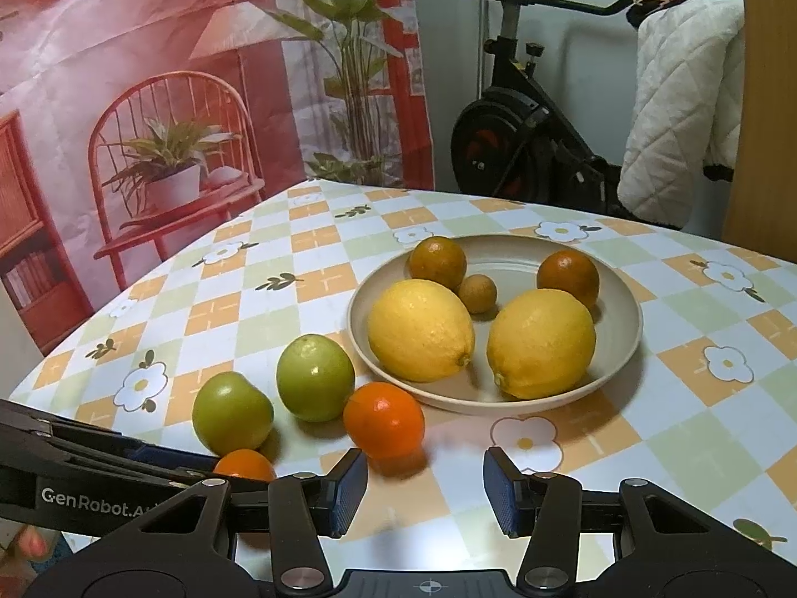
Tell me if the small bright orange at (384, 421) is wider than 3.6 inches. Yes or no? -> no
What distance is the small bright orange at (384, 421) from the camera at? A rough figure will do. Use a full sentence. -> Measured from the camera, the small bright orange at (384, 421) is 8 inches away.
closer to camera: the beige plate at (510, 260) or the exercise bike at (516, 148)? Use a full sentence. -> Between the beige plate at (510, 260) and the exercise bike at (516, 148), the one more in the foreground is the beige plate.
